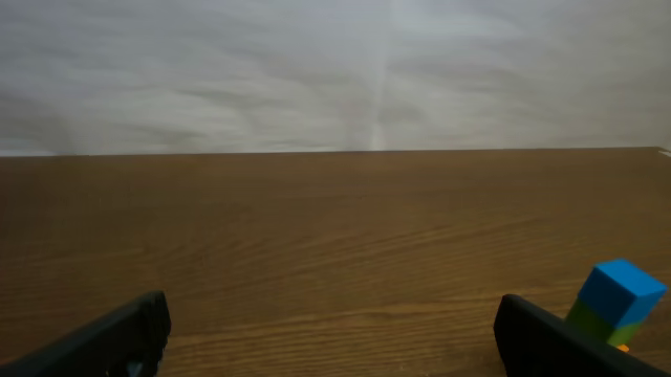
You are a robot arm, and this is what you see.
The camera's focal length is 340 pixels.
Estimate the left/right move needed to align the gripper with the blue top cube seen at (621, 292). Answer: 180 mm right
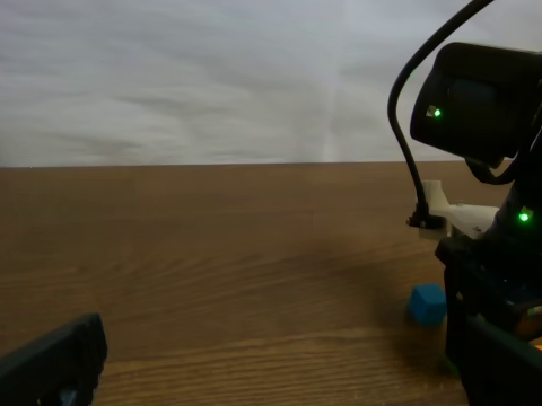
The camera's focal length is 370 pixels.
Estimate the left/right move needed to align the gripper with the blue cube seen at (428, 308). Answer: 128 mm right
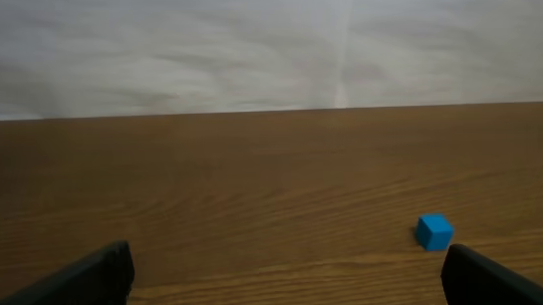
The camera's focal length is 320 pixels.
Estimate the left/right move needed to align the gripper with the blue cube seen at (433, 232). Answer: 143 mm right
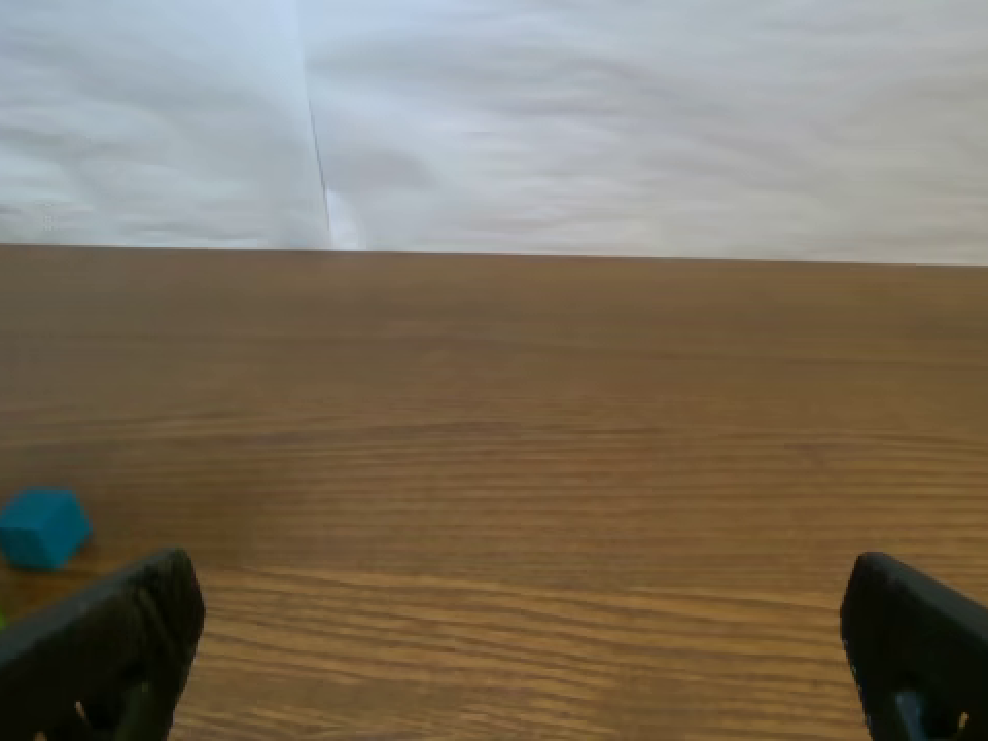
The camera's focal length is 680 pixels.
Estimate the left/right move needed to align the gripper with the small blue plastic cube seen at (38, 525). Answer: 227 mm left
